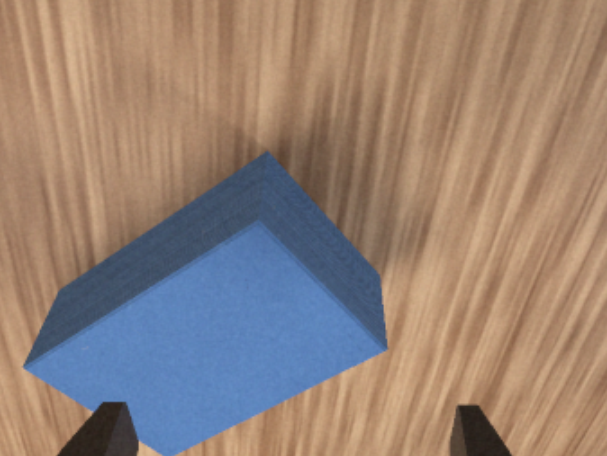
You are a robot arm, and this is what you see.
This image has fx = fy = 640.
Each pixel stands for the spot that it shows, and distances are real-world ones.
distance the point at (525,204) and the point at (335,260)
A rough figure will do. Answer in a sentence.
The segment joining the point at (525,204) and the point at (335,260) has a length of 0.06m.
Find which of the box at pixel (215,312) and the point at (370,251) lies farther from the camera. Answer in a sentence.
Between the box at pixel (215,312) and the point at (370,251), the more distant from the lens is the point at (370,251).
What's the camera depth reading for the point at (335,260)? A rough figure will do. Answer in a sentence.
Measured from the camera, the point at (335,260) is 0.19m away.
